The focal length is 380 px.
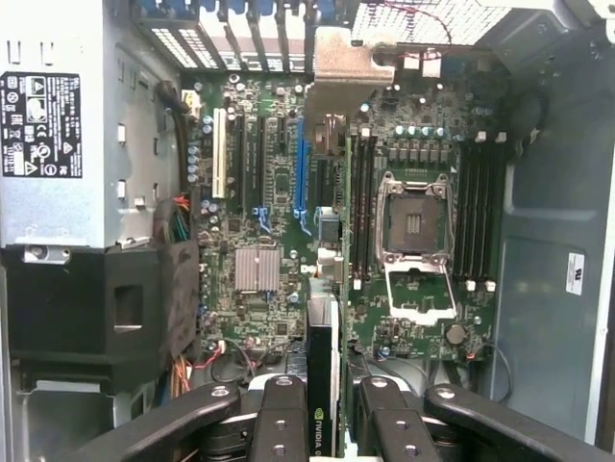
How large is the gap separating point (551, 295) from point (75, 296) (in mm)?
356

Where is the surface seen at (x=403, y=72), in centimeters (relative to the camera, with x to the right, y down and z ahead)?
(9.2, -15.5, 35.9)

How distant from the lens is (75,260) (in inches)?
9.46

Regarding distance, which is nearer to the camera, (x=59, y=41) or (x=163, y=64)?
(x=59, y=41)

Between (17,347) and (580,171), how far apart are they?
0.412 meters

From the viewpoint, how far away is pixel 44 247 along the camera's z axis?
0.240 m

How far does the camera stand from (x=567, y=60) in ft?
0.933

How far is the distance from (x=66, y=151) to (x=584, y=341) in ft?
1.220

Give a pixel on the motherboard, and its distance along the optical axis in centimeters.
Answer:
[259,318], 39.4 centimeters

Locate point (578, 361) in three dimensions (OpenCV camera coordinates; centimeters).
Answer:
(19.6, 9.1, 27.0)

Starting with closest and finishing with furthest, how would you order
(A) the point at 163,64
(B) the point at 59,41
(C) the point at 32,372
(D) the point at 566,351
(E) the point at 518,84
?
(B) the point at 59,41 < (C) the point at 32,372 < (D) the point at 566,351 < (A) the point at 163,64 < (E) the point at 518,84

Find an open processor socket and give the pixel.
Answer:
[413, 226]

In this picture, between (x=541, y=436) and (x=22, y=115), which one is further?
(x=22, y=115)

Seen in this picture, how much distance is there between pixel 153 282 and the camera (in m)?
0.269

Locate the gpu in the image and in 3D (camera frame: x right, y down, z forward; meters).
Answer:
(323,385), at (0.005, 0.049, 0.125)

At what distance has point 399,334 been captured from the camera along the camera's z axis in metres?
0.395

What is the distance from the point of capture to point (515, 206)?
36.8 centimetres

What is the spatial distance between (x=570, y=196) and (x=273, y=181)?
0.256 metres

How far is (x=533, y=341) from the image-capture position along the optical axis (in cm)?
32.6

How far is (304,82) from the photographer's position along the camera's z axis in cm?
37.5
